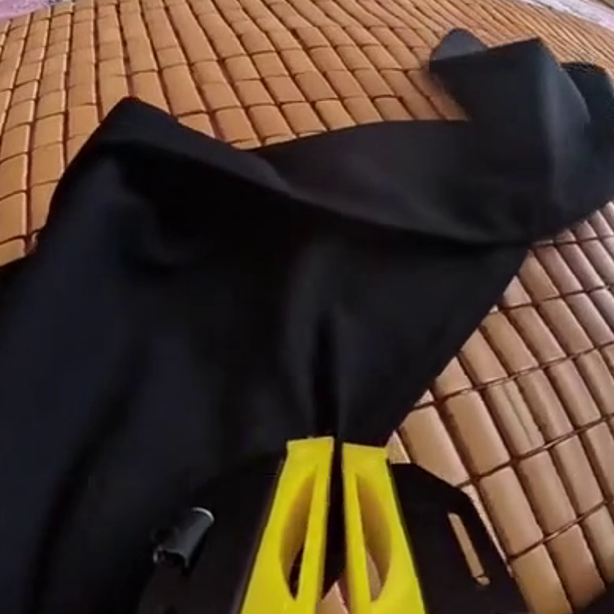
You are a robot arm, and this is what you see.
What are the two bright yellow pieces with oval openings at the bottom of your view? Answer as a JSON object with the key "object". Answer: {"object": "gripper fingers"}
Depth reading at the spot at (354, 161)? Answer: 0.26 meters.
which one closer to camera, the spot at (529, 90) or the spot at (491, 277)? Answer: The spot at (491, 277).
Depth reading at the black pants at (104, 379)? Answer: 0.17 meters.
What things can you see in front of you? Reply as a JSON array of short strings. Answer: ["black garment", "tan tiled mat", "yellow and black gripper"]
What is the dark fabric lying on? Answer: A tan mat made of small tiles
Could you estimate how far the spot at (81, 453) is from the camera? Answer: 0.15 meters.
